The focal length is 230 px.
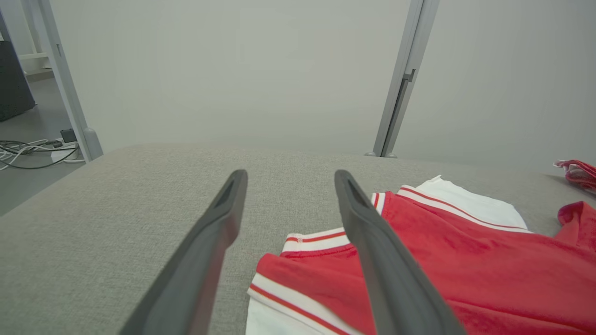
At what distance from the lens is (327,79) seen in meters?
0.635

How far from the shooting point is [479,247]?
223 mm

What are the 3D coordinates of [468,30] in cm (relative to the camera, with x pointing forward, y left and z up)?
(55.6, -43.6, 33.6)

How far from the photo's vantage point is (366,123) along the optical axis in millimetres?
690

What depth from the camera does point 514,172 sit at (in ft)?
1.391

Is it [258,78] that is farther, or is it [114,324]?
[258,78]

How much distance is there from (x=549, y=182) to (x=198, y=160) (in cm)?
63.5

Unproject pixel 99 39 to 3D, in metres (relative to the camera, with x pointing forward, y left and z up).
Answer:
(0.614, 0.557, 0.347)

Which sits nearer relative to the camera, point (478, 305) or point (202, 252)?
point (202, 252)

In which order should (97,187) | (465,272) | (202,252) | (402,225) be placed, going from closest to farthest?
(202,252), (465,272), (402,225), (97,187)

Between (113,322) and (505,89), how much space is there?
0.917 m

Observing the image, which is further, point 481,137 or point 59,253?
point 481,137

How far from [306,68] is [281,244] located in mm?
523

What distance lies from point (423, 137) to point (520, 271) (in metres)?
0.576

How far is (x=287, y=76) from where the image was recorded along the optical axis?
638 millimetres

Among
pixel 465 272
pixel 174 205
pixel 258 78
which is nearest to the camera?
pixel 465 272

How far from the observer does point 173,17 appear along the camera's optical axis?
22.91 inches

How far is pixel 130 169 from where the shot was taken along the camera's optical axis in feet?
1.150

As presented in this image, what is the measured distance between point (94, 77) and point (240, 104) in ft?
1.497

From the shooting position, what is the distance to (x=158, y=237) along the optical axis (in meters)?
0.233

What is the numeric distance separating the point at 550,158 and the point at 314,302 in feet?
3.246

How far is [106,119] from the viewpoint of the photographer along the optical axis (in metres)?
0.735

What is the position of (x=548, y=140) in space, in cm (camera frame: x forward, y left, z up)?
(68.0, -79.5, 6.9)
